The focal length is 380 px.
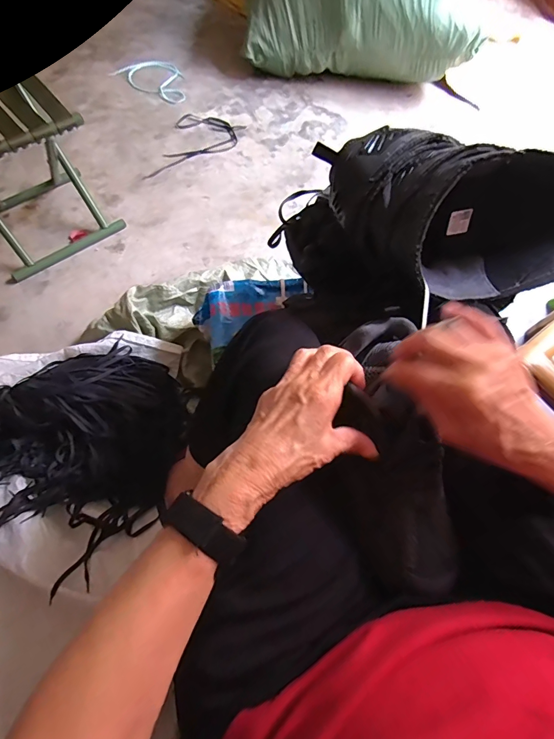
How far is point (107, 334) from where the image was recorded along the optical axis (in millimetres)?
808

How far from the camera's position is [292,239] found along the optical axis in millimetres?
573

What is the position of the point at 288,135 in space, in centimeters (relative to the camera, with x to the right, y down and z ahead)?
(3.8, -76.6, 124.6)

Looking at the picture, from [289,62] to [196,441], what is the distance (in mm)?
1337

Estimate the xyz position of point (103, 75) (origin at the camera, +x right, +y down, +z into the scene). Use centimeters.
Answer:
(-59.8, -101.7, 131.6)

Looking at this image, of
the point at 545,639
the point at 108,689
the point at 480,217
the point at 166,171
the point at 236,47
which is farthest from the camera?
the point at 236,47

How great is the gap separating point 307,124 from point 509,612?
1.40 m

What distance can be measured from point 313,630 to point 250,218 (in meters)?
1.03

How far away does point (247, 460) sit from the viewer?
0.27 meters

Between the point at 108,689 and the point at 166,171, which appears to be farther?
the point at 166,171

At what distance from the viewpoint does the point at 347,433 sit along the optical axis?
12.43 inches

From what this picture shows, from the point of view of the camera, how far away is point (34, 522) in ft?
2.12

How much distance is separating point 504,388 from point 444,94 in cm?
155.0

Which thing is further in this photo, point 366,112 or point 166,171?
point 366,112

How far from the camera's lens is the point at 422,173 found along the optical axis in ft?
1.27

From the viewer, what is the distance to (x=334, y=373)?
0.30m

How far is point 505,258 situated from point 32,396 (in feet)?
2.53

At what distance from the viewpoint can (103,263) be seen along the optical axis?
98.9 centimetres

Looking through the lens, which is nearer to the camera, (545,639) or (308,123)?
(545,639)

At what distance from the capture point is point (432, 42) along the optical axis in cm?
119.1

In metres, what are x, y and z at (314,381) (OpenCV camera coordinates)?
(0.029, 0.009, 0.299)

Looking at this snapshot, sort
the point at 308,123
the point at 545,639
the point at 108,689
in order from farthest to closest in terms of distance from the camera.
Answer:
the point at 308,123
the point at 545,639
the point at 108,689

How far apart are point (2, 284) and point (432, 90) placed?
153.3cm
